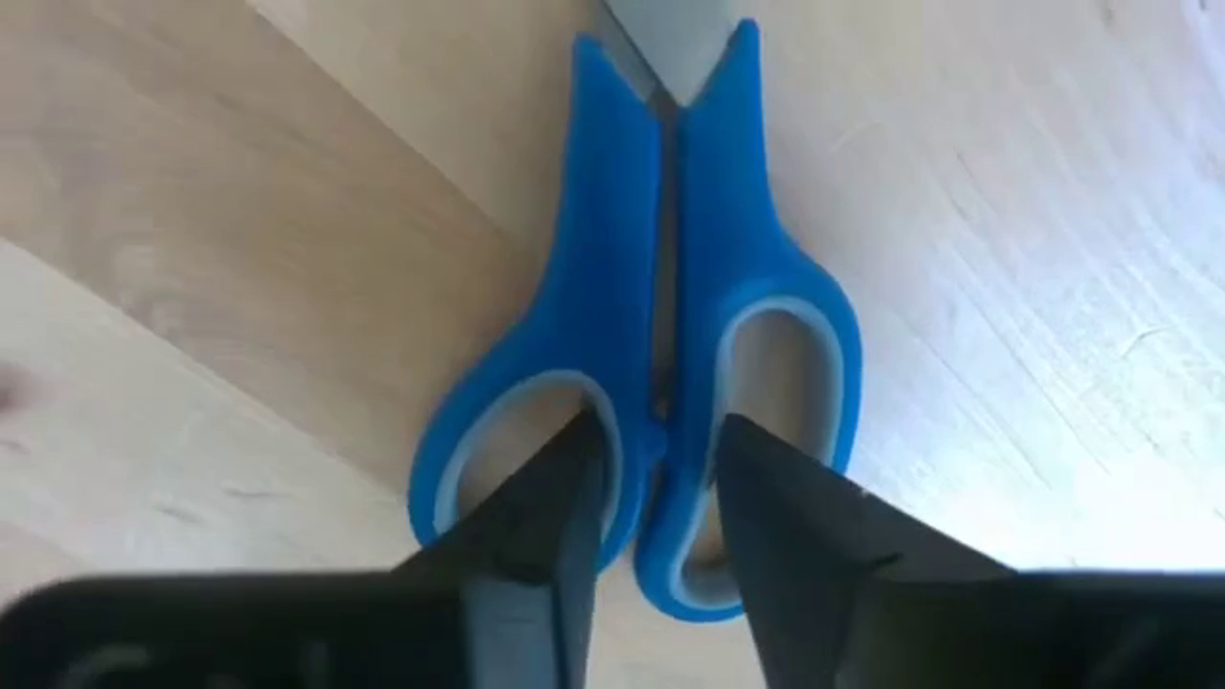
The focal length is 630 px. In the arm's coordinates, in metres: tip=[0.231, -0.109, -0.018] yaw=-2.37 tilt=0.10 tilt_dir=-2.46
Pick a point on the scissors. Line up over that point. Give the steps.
Scissors: at (577, 343)
Going straight down, the gripper lands at: (670, 450)
Gap right in the picture: about -0.015 m
Gap up in the picture: about 0.022 m
Picture right, in the arm's axes = (cos(yaw), sin(yaw)) = (cos(-2.37), sin(-2.37)) = (-0.717, -0.697)
Picture up, in the arm's axes = (-sin(yaw), cos(yaw)) = (0.697, -0.717)
Move = gap right * picture right + gap up * picture up = -0.015 * (-0.717, -0.697) + 0.022 * (0.697, -0.717) = (0.026, -0.005) m
Target = tip + move = (0.231, -0.109) + (0.026, -0.005) = (0.257, -0.114) m
Length of the move = sqrt(0.026^2 + (-0.005)^2) = 0.026 m
Lined up already (within 0.02 m)? 0.026 >= 0.02, so no
